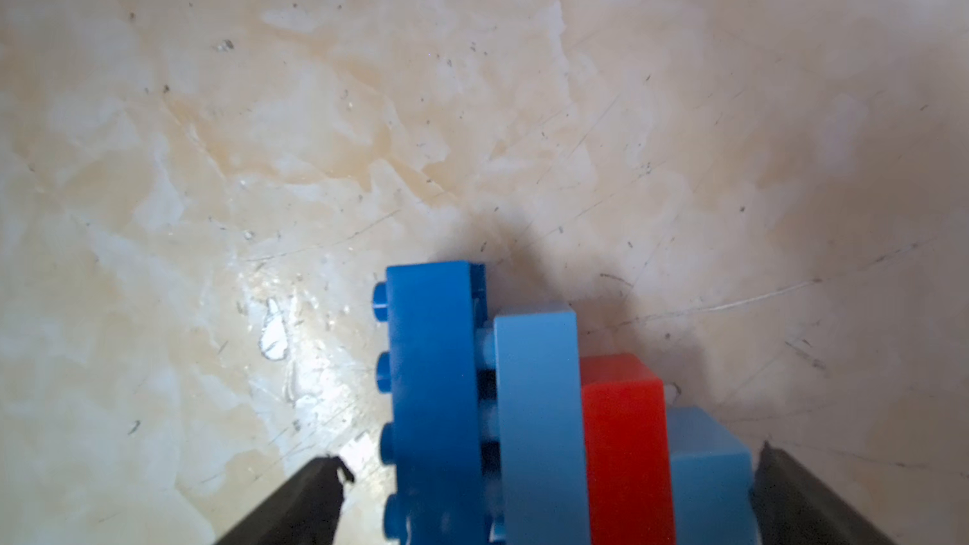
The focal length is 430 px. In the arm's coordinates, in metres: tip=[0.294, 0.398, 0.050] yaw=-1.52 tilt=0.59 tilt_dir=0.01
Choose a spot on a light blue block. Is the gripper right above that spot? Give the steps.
Light blue block: pixel (542, 432)
Going straight down, the gripper lands at: (544, 485)
Error right in the picture ~ 0.000 m
Error up in the picture ~ 0.011 m
Picture right, in the arm's axes = (cos(yaw), sin(yaw)) = (cos(-1.52), sin(-1.52)) = (0.051, -0.999)
Picture up, in the arm's axes = (-sin(yaw), cos(yaw)) = (0.999, 0.051)
Move = error right * picture right + error up * picture up = 0.000 * (0.051, -0.999) + 0.011 * (0.999, 0.051) = (0.011, 0.001) m
New position = tip + move = (0.294, 0.398) + (0.011, 0.001) = (0.305, 0.399) m
Distance to move = sqrt(0.011**2 + 0.001**2) = 0.011 m
Lined up (within 0.02 m)? 0.011 < 0.02, so yes
